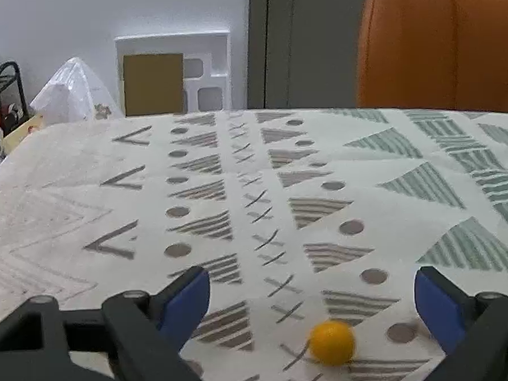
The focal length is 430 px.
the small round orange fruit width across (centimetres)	2.6
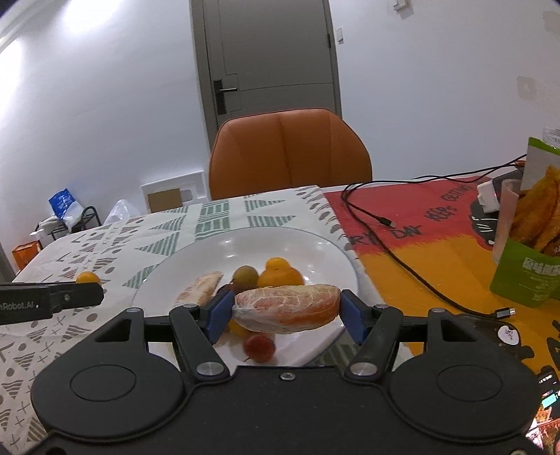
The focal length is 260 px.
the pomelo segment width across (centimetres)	2.5
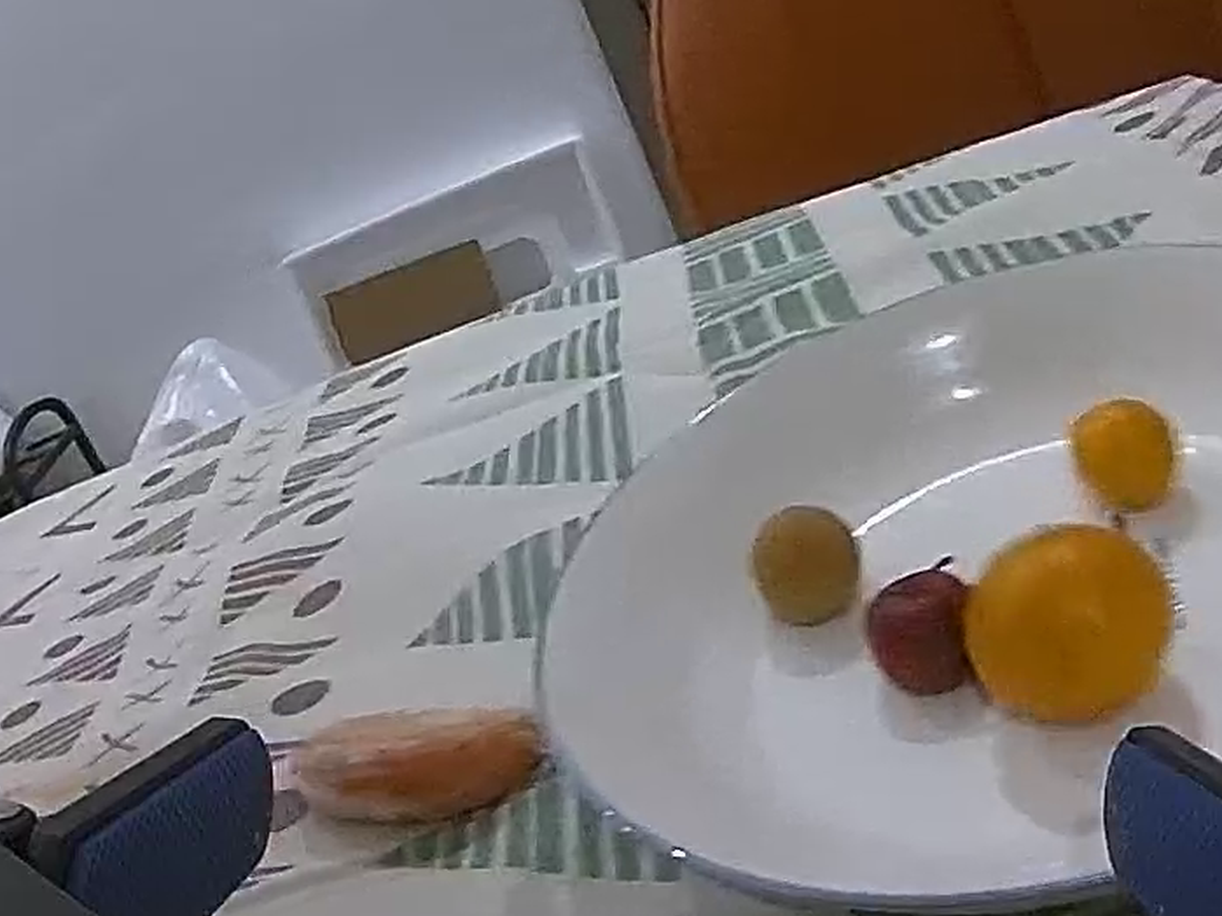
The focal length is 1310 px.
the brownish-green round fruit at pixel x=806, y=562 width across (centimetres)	2.5
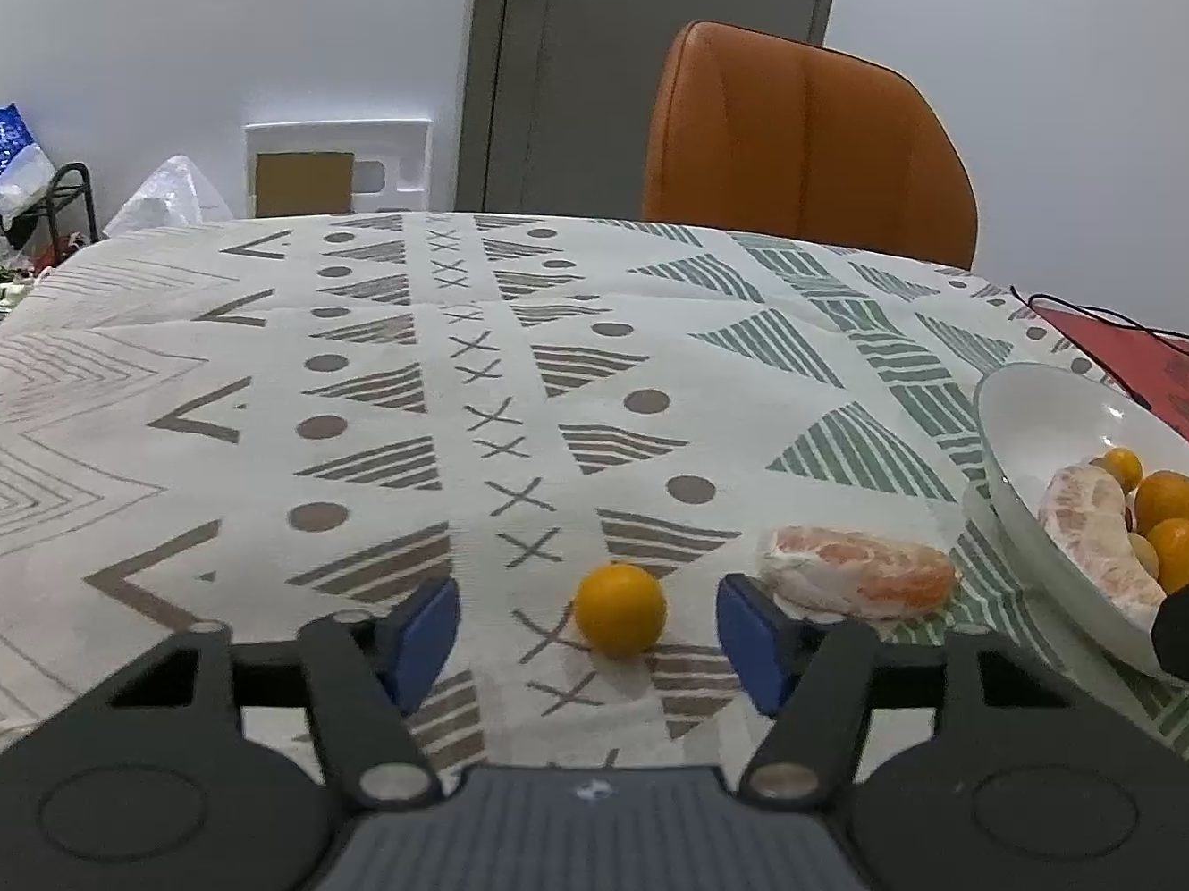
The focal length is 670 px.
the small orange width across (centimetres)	2.5
